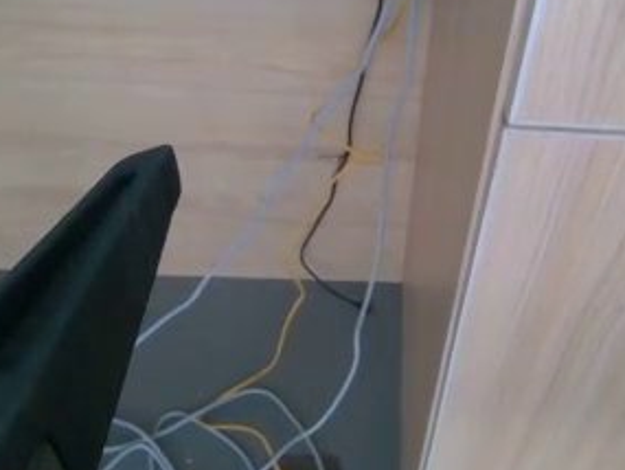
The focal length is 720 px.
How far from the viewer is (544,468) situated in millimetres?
677

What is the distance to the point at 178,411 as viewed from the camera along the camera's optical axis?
119.0cm

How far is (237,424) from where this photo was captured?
3.836 ft

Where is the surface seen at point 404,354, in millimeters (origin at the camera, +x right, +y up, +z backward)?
(147, -185, -1126)

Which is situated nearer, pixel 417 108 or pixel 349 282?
pixel 417 108

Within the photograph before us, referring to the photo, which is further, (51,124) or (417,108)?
(51,124)

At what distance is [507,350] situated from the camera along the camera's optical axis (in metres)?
0.51

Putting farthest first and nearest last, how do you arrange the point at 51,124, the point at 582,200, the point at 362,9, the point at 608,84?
the point at 51,124
the point at 362,9
the point at 582,200
the point at 608,84

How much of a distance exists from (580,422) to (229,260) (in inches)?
31.71

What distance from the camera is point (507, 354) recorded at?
52.0cm

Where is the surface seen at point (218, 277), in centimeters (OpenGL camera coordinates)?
(-15.8, -7.6, -133.5)

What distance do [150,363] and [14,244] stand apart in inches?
12.62

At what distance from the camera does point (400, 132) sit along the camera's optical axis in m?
1.03

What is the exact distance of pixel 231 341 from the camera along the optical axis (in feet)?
4.12

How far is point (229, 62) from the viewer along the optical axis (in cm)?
98.3

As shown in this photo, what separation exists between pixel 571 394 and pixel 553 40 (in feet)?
1.12

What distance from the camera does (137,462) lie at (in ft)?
3.78

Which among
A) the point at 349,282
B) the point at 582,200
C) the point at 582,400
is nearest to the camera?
the point at 582,200

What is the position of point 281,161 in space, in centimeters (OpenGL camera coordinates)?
(-4.0, 10.9, -111.1)

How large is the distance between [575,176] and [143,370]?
0.99 metres

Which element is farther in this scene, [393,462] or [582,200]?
[393,462]

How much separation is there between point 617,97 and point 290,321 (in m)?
0.98

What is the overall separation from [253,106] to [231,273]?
0.39 metres
